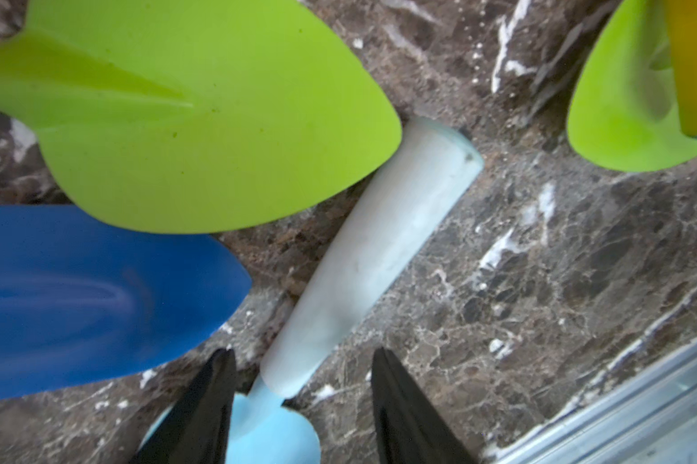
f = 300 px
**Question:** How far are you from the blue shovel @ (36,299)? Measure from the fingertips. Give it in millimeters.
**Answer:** 84 mm

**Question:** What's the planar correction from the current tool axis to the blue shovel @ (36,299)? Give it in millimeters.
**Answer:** 81 mm left and 20 mm up

